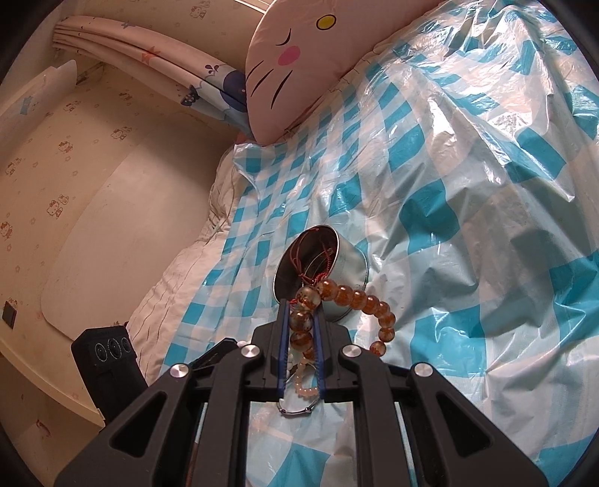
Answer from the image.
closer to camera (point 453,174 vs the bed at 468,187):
the bed at 468,187
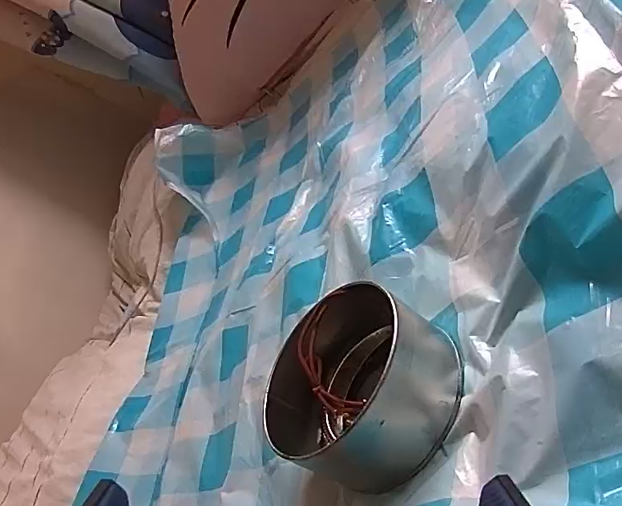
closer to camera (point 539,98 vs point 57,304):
point 539,98
